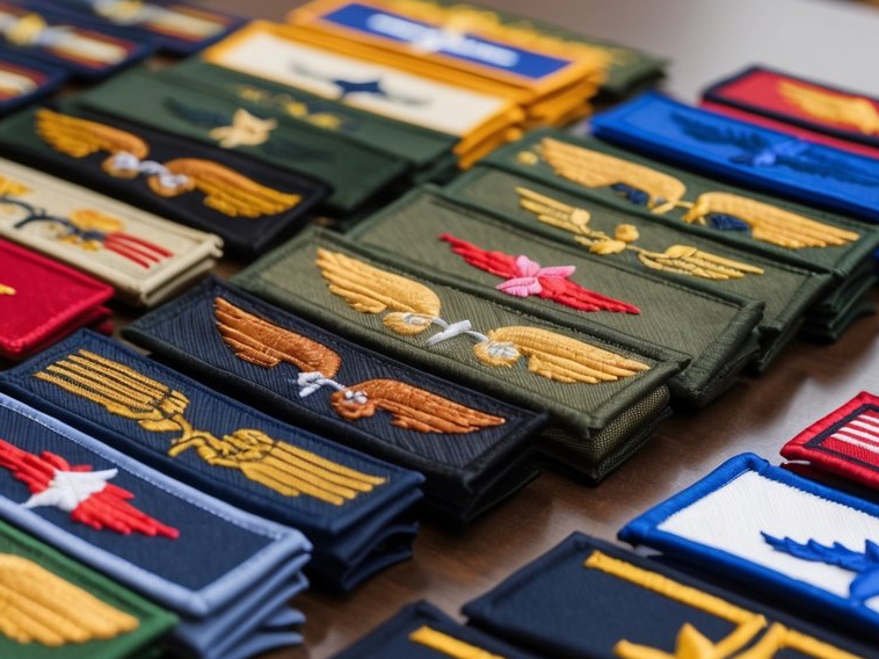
* **the gold eagle embroidery at (205, 443) longest dimension:** 8 cm
* **spatial distance the rank insignia patch at (114, 518) to the gold eagle embroidery at (205, 443):** 4 cm
* **the rank insignia patch at (114, 518) camera range:** 58 cm
